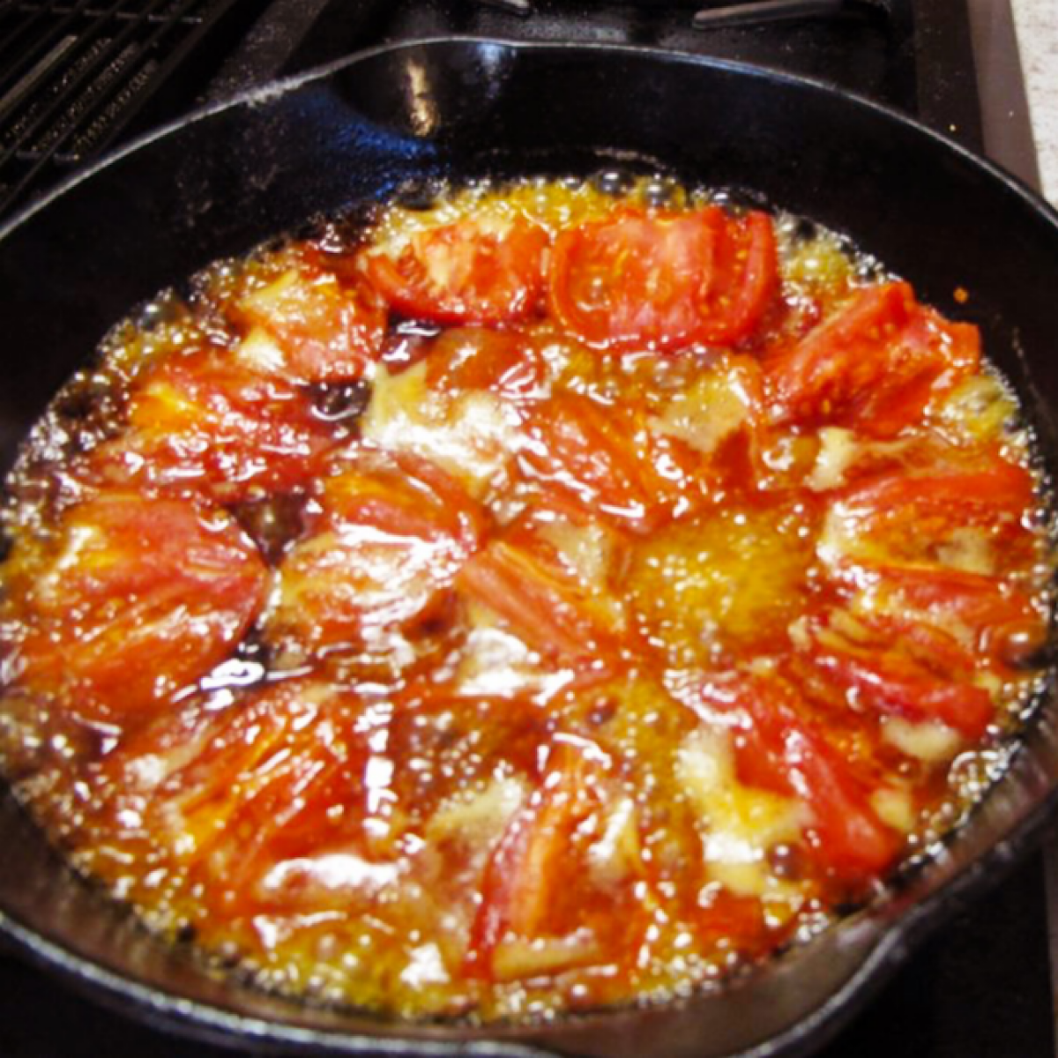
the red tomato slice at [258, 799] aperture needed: 2.0 inches
